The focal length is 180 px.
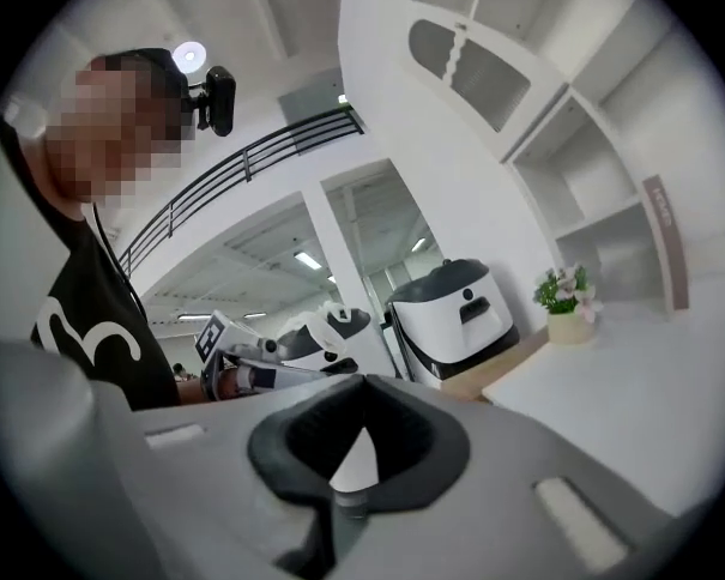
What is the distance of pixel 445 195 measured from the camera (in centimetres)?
113.7

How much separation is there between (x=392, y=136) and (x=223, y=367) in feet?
6.600

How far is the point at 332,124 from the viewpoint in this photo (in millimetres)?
2015

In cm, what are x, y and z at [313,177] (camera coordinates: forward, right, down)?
(168.5, -52.0, -117.9)

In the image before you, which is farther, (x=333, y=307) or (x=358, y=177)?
(x=358, y=177)

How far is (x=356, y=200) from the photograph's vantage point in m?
2.649

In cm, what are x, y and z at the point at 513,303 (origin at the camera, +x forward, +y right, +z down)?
(89.3, 90.0, 8.7)

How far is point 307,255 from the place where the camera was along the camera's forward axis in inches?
127.63

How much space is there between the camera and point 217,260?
8.310 feet

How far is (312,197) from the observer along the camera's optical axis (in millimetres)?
1662

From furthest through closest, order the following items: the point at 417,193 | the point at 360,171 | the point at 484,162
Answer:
the point at 360,171 > the point at 417,193 > the point at 484,162

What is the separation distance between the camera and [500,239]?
32.06 inches

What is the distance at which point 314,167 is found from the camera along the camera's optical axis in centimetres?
169.9

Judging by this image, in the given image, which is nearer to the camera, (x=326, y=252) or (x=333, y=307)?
(x=333, y=307)

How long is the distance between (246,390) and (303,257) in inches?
130.40

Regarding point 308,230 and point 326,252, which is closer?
point 326,252

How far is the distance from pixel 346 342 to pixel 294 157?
8.172 ft

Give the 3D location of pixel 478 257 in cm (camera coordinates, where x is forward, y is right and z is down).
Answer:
(107.8, 78.0, -21.8)

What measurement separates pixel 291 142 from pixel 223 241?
1652mm

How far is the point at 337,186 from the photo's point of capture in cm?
184.7

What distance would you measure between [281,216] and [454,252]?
7.430 feet

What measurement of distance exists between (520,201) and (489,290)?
0.434 metres

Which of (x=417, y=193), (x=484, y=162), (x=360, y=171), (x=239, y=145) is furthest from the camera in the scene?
(x=239, y=145)
